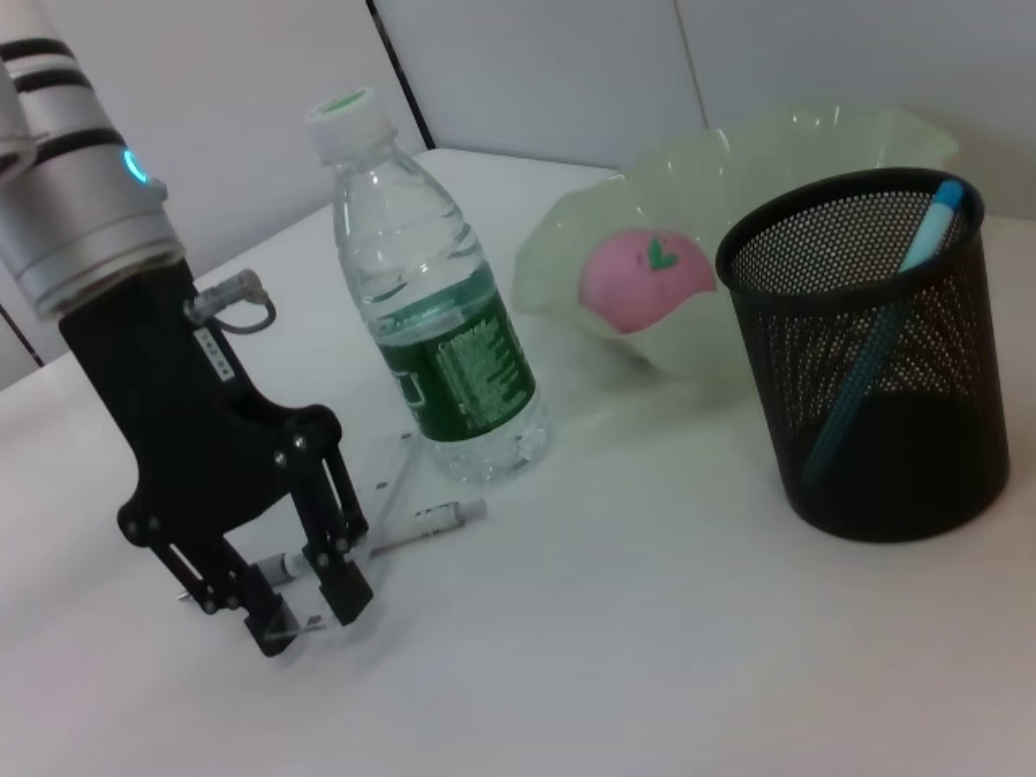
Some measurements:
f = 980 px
How much jaw opening does the bottle require, in mm? -> 58 millimeters.
Let me know the length of the bottle. I need it in mm. -> 178 millimeters.
the depth at the bottle, in mm? -> 409 millimeters.
the depth at the pen, in mm? -> 436 millimeters.
distance from the bottle at (437, 324) to the pen at (424, 520), in mm? -> 90 millimeters.
